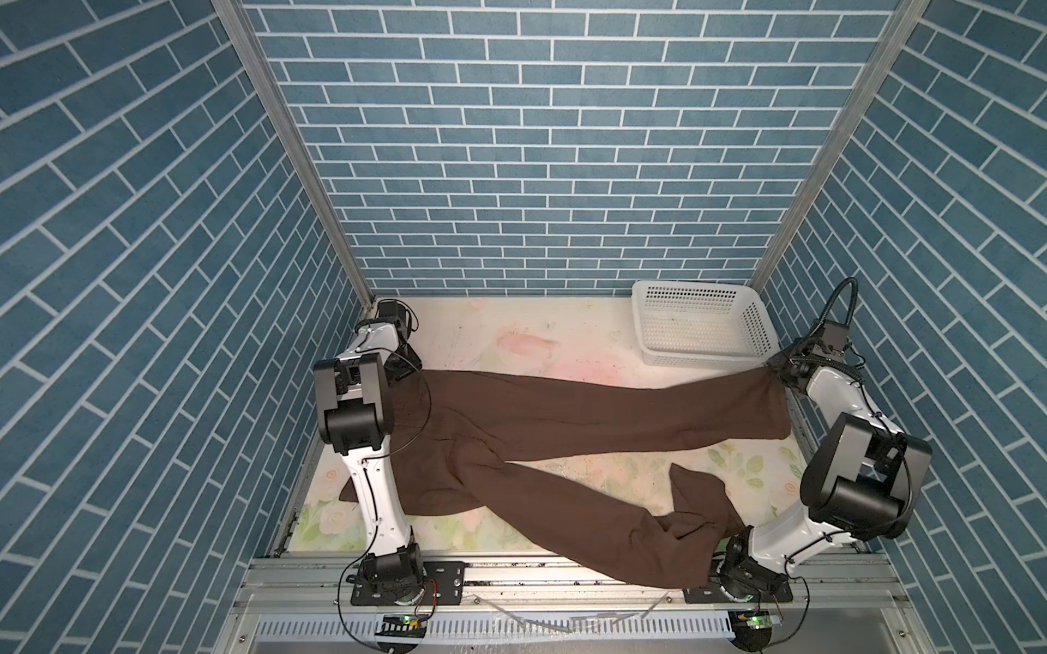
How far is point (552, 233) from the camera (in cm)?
109.3
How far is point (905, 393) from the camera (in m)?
0.739
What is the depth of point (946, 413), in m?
0.665
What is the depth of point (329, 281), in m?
1.064
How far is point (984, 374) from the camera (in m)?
0.609
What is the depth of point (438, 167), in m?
0.946
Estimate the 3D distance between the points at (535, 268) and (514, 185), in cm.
26.9
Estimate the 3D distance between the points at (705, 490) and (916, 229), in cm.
63.0
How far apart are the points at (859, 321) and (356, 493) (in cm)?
101.6
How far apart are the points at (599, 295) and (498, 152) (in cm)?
53.7
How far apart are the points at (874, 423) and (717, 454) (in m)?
0.459
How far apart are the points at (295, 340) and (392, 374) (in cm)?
22.6
